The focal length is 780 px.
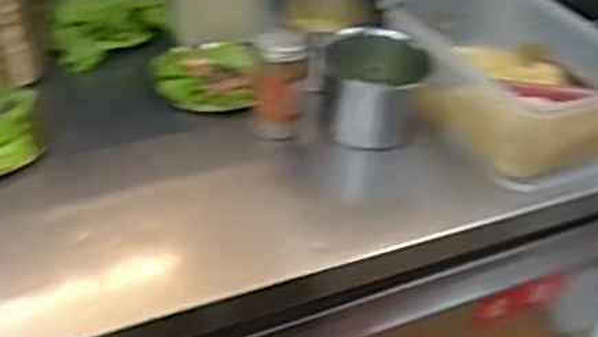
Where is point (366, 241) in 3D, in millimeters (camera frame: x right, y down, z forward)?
(71, 78, 838)

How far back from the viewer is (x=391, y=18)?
1.004 meters

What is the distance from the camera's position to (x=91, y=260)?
77.7 centimetres

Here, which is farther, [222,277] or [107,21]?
[107,21]

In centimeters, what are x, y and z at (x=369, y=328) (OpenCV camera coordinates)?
(7.8, 18.0, 88.7)

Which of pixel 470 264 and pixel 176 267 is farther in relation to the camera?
pixel 470 264

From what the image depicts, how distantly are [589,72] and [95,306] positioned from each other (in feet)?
2.196

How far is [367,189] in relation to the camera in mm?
919

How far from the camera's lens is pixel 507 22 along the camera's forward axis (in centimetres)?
111.3

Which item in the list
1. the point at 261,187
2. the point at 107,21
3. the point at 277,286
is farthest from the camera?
the point at 107,21

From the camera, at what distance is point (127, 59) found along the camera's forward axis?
1.040m

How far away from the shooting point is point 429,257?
0.848 meters

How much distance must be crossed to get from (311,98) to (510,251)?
12.73 inches

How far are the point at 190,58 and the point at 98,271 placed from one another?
1.276 ft

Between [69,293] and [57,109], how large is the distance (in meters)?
0.279

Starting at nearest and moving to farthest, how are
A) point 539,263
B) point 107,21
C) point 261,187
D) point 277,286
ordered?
point 277,286 → point 261,187 → point 539,263 → point 107,21

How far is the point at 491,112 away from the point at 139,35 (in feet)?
1.598

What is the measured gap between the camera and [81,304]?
768 mm

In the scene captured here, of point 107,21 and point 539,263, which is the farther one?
point 107,21

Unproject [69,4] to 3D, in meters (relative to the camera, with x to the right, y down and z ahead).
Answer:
(-0.314, -0.223, 1.055)

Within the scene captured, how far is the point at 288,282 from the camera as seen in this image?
30.53 inches

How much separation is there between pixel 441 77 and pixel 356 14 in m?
0.230

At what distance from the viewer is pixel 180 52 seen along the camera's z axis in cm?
107.9
